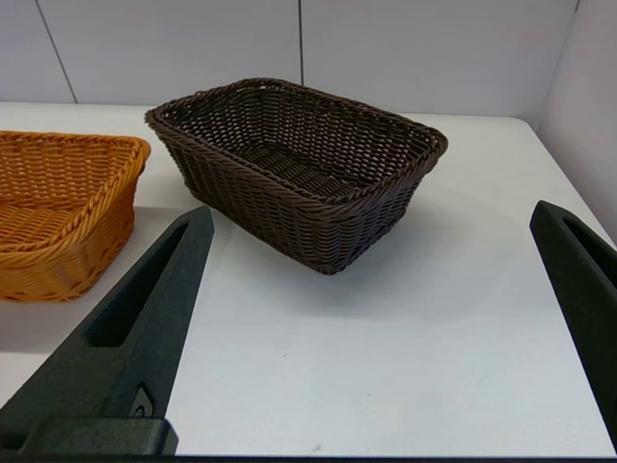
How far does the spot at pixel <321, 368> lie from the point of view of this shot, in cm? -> Its depth is about 31.6 cm.
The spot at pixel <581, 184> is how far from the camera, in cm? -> That's 54.5 cm.
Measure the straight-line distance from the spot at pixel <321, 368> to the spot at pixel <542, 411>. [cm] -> approx 16.0 cm
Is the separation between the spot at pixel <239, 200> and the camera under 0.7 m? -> Yes
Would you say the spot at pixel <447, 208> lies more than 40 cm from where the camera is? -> Yes
